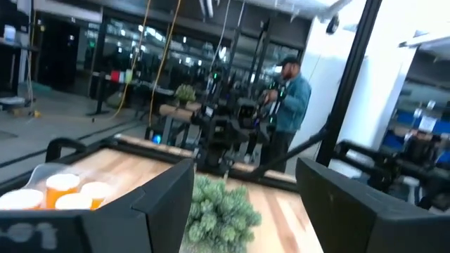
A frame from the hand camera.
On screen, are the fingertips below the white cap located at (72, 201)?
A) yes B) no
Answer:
B)
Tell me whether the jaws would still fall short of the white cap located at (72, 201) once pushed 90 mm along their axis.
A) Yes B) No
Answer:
A)
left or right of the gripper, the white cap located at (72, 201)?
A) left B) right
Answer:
A)
